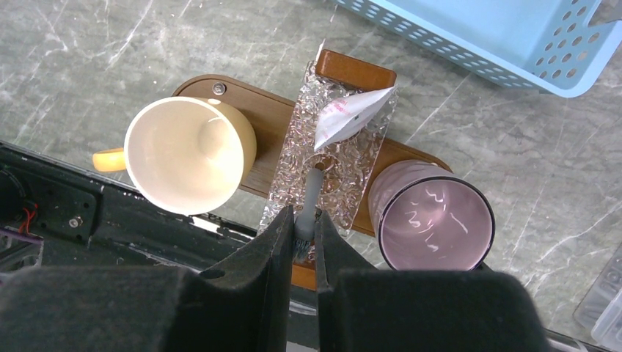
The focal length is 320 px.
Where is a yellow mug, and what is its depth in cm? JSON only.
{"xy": [186, 154], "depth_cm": 27.6}
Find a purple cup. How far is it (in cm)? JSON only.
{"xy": [430, 212], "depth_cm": 32.0}
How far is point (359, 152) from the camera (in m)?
0.257
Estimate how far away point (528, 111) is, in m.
0.333
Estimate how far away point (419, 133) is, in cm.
33.9
